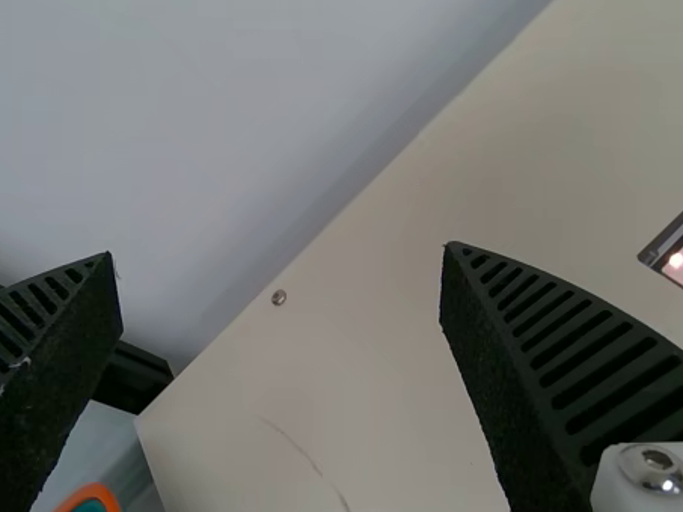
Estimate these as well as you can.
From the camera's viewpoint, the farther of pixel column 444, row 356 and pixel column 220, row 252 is pixel column 220, row 252.
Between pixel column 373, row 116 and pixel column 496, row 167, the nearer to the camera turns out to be pixel column 496, row 167.
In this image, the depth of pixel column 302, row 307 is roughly 460mm.
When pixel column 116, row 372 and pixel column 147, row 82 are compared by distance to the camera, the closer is pixel column 147, row 82.
